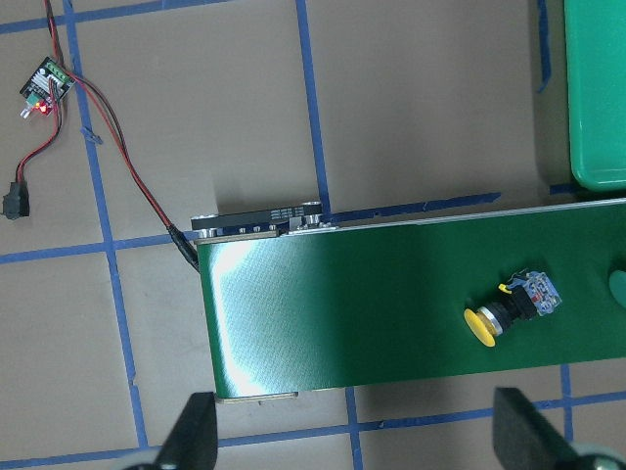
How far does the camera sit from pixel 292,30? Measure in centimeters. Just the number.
46.7
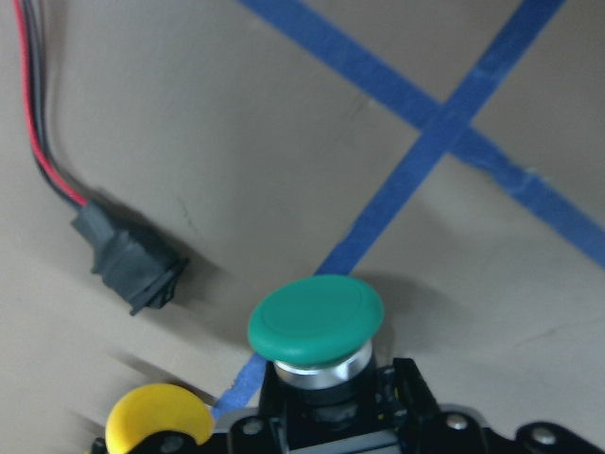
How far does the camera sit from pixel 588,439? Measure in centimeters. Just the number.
17.3
